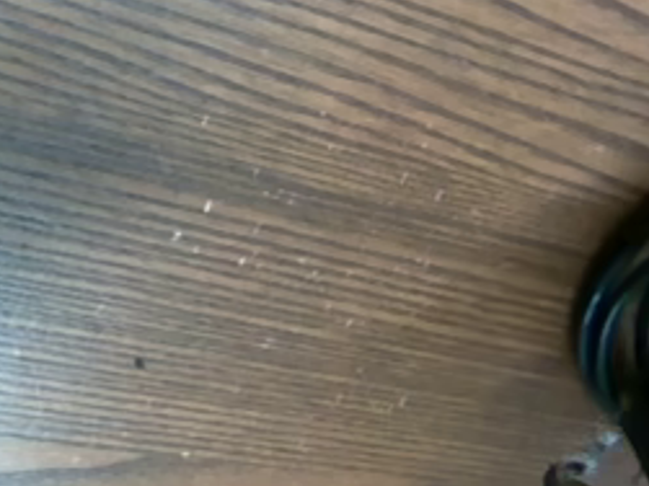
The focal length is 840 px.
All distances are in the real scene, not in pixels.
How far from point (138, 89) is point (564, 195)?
129 millimetres

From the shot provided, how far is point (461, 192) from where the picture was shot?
0.789ft

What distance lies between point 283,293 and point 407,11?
0.079m

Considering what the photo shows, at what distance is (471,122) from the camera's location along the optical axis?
0.231 meters

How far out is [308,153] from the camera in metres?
0.215

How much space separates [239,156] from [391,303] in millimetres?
69

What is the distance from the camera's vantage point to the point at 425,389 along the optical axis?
27.1 cm

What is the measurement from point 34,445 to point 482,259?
13.6cm

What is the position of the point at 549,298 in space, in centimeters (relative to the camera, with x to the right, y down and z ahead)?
(6.5, 1.6, 27.3)

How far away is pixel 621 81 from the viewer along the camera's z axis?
24.5 cm

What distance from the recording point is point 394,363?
0.261m

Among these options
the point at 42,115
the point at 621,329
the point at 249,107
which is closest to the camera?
the point at 42,115

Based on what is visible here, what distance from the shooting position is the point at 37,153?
0.184 metres

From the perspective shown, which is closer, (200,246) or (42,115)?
(42,115)

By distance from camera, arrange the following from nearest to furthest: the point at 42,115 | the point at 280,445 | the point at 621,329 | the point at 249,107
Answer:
the point at 42,115, the point at 249,107, the point at 280,445, the point at 621,329

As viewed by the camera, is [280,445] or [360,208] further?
[280,445]

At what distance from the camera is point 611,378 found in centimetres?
28.6

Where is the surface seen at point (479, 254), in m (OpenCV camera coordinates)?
(0.042, 0.003, 0.254)

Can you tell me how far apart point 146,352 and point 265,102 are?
74 mm

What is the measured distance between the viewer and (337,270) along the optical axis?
235 millimetres

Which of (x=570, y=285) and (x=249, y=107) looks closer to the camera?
(x=249, y=107)

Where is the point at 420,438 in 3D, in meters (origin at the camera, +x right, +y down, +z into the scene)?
(0.028, 0.062, 0.281)

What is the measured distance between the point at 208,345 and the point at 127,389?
0.025 meters
